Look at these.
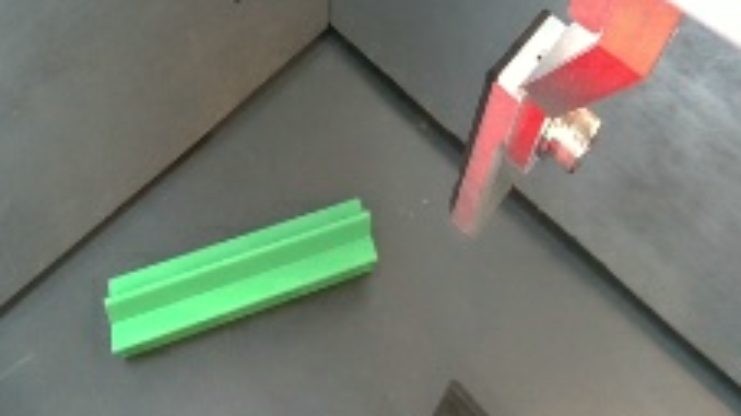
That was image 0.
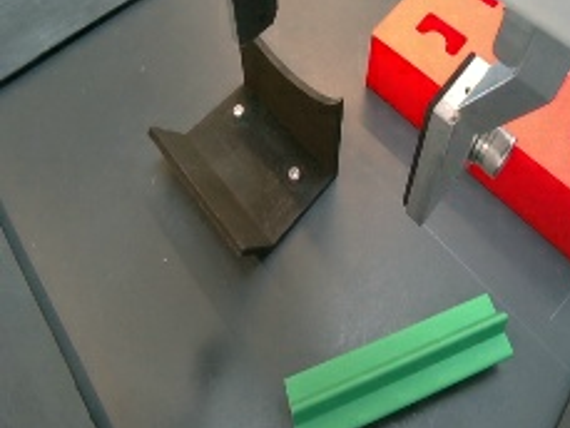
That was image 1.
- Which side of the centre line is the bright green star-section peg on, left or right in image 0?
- Left
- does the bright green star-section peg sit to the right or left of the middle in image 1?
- Right
